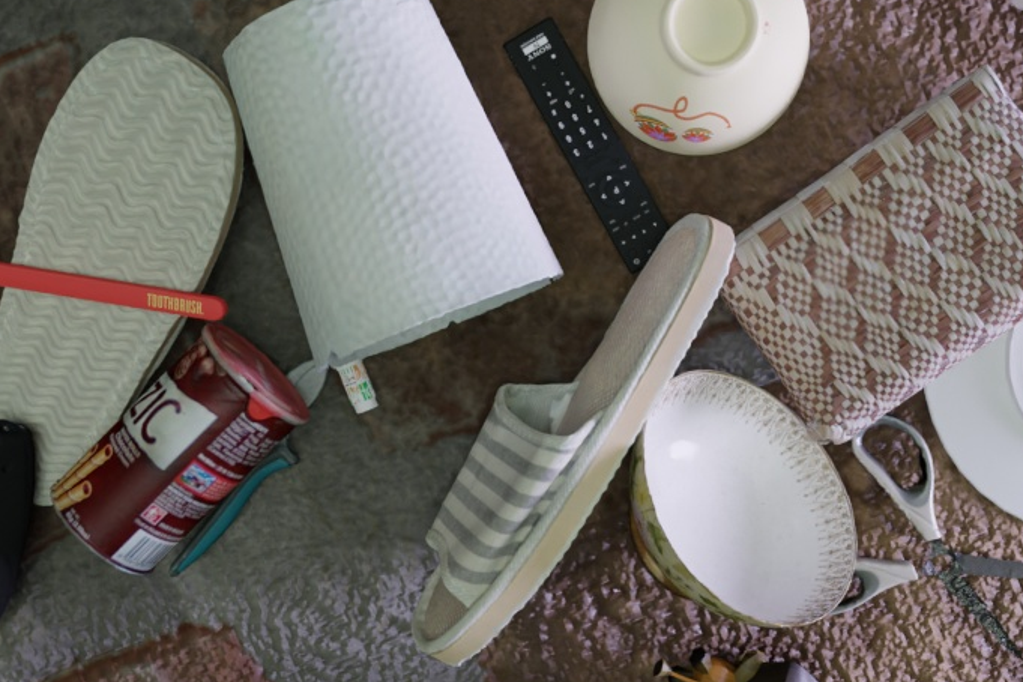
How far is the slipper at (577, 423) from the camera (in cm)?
71.5
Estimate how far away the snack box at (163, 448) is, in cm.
71.9
